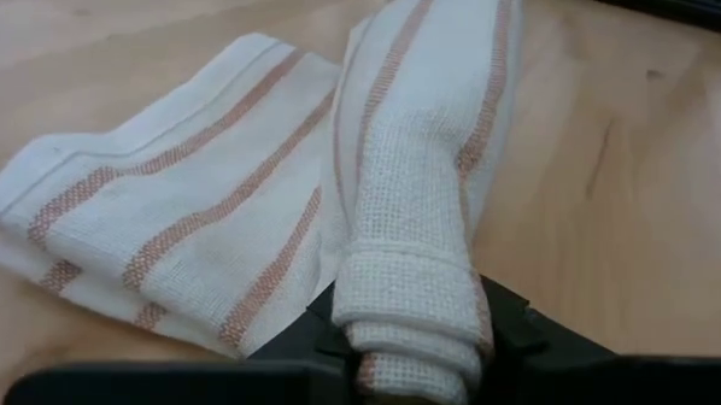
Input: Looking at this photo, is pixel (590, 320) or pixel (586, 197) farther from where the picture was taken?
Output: Of pixel (590, 320) and pixel (586, 197), the one farther from the camera is pixel (586, 197).
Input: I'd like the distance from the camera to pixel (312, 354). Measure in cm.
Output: Measured from the camera, pixel (312, 354) is 5.8 centimetres away.
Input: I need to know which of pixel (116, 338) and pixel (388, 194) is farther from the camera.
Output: For pixel (116, 338) versus pixel (388, 194), the deeper object is pixel (116, 338).
